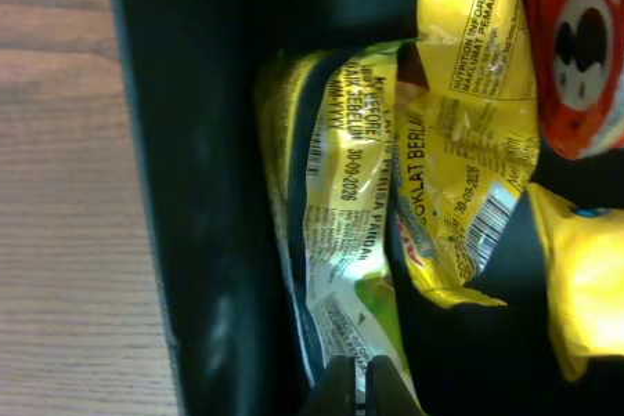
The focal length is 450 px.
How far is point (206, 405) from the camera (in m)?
0.094
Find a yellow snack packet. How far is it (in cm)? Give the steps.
Position in the image: (466, 158)
Edge pixels: (397, 138), (537, 138)
Span in pixels = 537 - 397 = 140 px
Actual span ~ 3.6 cm
Distance from the camera = focal length * actual span / span in pixels = 450 * 3.6 / 140 = 11.6 cm
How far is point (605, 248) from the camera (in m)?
0.119
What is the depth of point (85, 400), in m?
0.181
